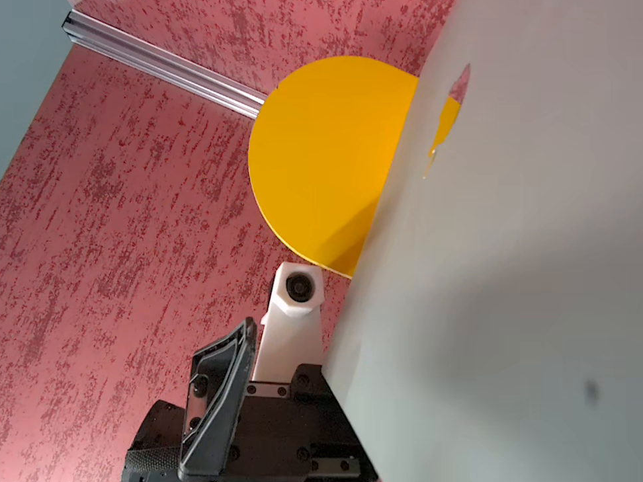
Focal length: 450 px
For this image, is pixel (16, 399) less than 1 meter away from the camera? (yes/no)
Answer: yes
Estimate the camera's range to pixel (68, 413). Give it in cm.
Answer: The camera is 66.0 centimeters from pixel (68, 413).
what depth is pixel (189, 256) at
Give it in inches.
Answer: Its depth is about 28.2 inches.
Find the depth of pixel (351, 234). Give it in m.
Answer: About 0.410 meters from the camera.
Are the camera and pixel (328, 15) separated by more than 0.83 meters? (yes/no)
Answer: no
